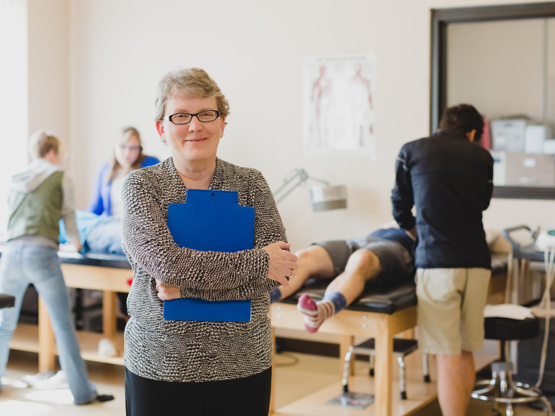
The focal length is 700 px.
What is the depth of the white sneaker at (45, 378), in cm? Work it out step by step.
Edges: (22, 380), (66, 376)
True size parallel to the image plane: about 22.6 cm
Size in the image = sqrt((66 - 22)^2 + (380 - 376)^2) = 44 px
Depth = focal length * true size / size in the image = 700 * 22.6 / 44 = 359.5 cm
